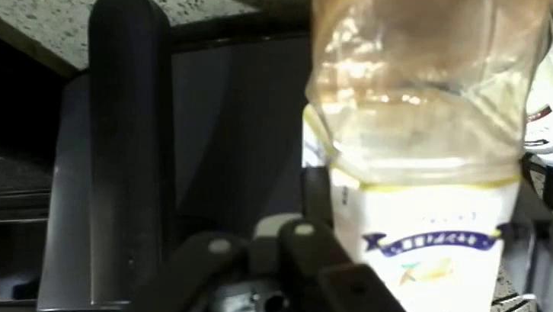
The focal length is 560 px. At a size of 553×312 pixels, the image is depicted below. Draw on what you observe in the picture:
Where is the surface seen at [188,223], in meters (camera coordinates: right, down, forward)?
(-0.041, 0.031, 0.266)

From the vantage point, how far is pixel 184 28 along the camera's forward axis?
32.4cm

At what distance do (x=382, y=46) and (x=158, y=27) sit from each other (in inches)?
4.98

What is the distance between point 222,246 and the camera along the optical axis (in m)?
0.117

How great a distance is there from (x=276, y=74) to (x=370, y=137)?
0.147m

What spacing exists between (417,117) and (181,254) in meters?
0.065

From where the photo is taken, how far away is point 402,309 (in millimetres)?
91

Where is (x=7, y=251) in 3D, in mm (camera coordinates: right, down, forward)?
(-239, 84, 514)

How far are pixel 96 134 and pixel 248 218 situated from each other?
0.078 meters

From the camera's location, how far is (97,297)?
22.4 cm

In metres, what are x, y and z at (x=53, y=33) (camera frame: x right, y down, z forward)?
(-0.131, -0.073, 0.336)

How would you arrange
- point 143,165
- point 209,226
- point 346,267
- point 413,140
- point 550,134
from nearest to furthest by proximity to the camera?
1. point 346,267
2. point 413,140
3. point 143,165
4. point 209,226
5. point 550,134

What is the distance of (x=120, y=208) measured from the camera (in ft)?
0.740

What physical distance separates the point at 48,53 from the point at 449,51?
299 millimetres

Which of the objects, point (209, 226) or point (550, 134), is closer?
point (209, 226)

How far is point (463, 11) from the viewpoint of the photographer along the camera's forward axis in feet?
0.423

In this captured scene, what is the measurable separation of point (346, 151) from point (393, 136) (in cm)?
1.2

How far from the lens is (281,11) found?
0.995ft

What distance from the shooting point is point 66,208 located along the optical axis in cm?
31.9

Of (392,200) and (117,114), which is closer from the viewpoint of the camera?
(392,200)

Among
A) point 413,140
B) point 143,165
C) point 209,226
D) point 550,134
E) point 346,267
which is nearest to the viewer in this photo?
point 346,267

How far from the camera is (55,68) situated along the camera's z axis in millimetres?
383

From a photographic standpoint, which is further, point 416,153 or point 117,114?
point 117,114
